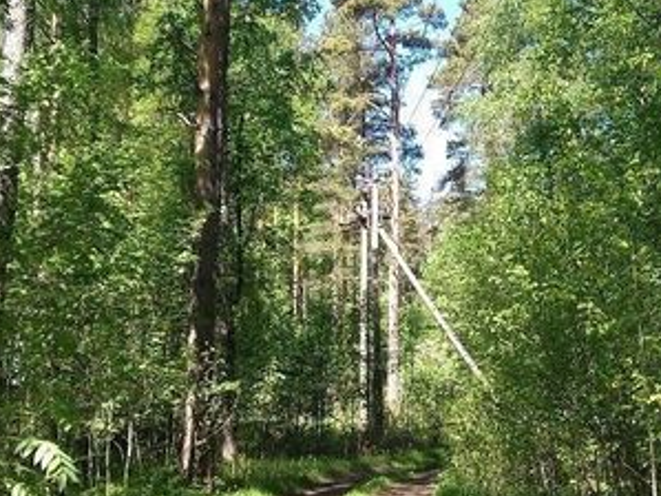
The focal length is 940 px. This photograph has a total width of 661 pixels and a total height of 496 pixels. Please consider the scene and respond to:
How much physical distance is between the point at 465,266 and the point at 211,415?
4968mm

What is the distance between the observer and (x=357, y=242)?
4497 centimetres

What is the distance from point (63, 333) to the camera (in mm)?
5488

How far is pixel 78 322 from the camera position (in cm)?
706

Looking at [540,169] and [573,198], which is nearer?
[573,198]

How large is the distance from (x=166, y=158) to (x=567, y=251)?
10921 mm

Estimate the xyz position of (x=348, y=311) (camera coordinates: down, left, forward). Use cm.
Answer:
(249, -76, 3800)

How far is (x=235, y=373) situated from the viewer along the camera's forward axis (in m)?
19.8

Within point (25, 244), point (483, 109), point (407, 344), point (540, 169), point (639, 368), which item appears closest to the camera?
point (25, 244)

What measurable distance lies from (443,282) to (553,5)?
34.0 feet

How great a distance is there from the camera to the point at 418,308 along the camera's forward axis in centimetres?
3678

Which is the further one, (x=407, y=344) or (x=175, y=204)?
(x=407, y=344)

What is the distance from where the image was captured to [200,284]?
15409 millimetres

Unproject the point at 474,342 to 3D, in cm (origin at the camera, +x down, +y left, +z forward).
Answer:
(154, -236, 1539)

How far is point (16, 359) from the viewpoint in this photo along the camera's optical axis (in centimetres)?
670

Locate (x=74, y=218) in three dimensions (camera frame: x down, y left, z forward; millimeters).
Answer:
(-200, 1613, 6230)

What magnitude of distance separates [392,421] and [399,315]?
5.56 metres

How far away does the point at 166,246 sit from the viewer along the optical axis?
15.4 meters

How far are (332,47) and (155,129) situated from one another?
46.2 feet

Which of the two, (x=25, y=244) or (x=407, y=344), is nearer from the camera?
(x=25, y=244)

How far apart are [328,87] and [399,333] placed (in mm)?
12983

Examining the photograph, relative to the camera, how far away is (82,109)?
6334 millimetres

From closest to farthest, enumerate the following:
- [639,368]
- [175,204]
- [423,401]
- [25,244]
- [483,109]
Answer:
[25,244]
[639,368]
[175,204]
[483,109]
[423,401]
